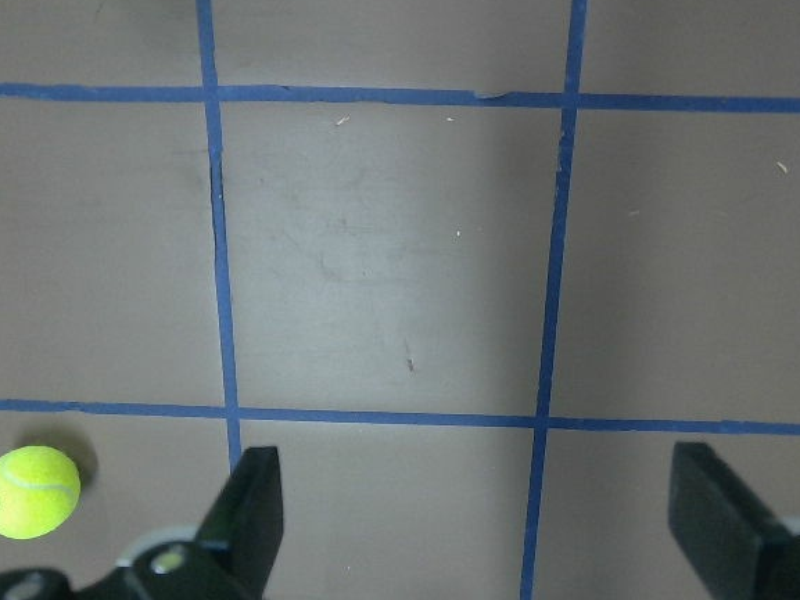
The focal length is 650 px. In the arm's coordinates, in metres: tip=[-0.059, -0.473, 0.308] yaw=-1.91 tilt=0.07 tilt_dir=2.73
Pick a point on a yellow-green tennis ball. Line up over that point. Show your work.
Yellow-green tennis ball: pixel (31, 488)
Going straight down, the gripper lands at: (456, 231)
Offset right in the image ≈ -0.309 m
Offset up in the image ≈ -0.173 m
Image right, in the arm's axes = (cos(yaw), sin(yaw)) = (cos(-1.91), sin(-1.91)) = (-0.333, -0.943)
Image up, in the arm's axes = (-sin(yaw), cos(yaw)) = (0.943, -0.333)
Move = offset right × image right + offset up × image up = -0.309 × (-0.333, -0.943) + (-0.173) × (0.943, -0.333) = (-0.060, 0.349) m
New position = tip + move = (-0.059, -0.473) + (-0.060, 0.349) = (-0.119, -0.124) m
Distance to move = √((-0.060)² + 0.349²) = 0.354 m
Lined up before the move (within 0.02 m)? 0.354 ≥ 0.02, so no
